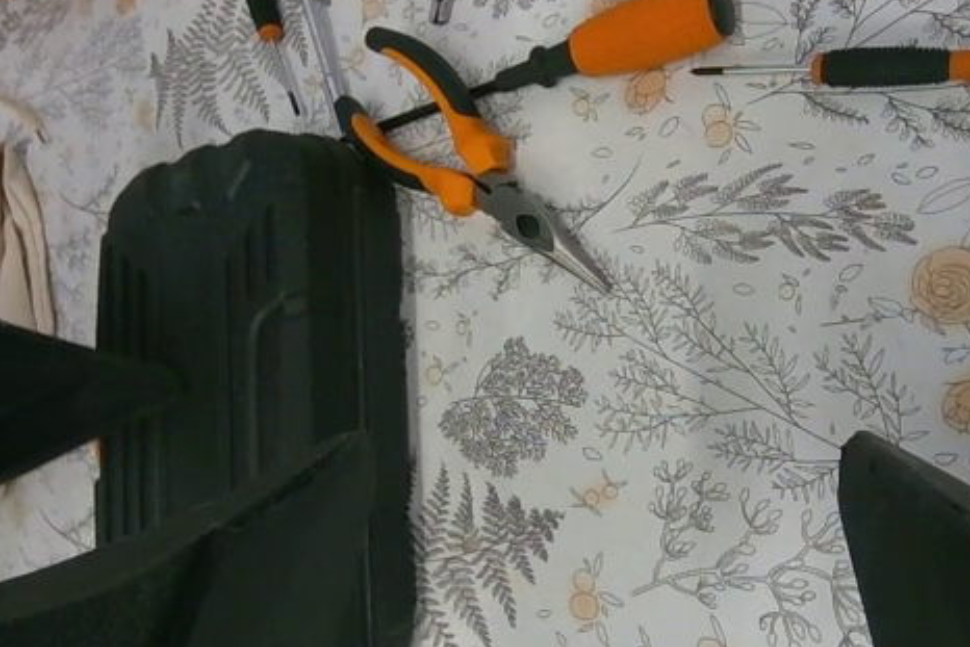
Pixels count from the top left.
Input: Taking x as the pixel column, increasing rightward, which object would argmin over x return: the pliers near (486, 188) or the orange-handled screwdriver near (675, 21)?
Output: the pliers
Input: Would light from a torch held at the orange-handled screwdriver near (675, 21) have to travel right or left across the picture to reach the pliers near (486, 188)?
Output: left
